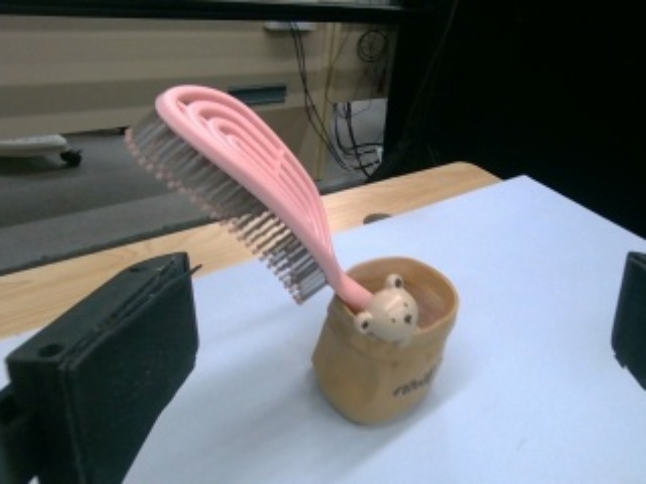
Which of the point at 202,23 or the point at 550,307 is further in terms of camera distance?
the point at 202,23

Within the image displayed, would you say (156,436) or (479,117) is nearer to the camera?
(156,436)

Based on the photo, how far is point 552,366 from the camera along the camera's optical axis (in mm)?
325

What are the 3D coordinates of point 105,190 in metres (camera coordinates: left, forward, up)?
(0.766, 1.612, 0.183)

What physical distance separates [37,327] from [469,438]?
315mm

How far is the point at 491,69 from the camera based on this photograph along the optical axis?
55.47 inches

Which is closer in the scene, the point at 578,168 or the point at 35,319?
the point at 35,319

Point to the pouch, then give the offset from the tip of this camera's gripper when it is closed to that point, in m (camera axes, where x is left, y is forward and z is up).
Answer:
[382, 384], offset (-0.016, 0.135, -0.073)

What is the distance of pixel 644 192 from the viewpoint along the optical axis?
1.03 meters

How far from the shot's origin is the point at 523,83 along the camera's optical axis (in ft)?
4.28

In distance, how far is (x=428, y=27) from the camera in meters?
1.33

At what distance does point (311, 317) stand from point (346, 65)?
147.9 centimetres

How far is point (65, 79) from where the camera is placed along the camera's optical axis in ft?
3.87

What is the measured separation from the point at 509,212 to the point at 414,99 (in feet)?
3.43

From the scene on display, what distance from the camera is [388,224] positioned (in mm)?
469

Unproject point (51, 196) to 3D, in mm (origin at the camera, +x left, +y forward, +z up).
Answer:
(919, 1555, 154)

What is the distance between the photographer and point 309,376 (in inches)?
11.77

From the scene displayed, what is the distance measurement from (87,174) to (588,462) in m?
1.81
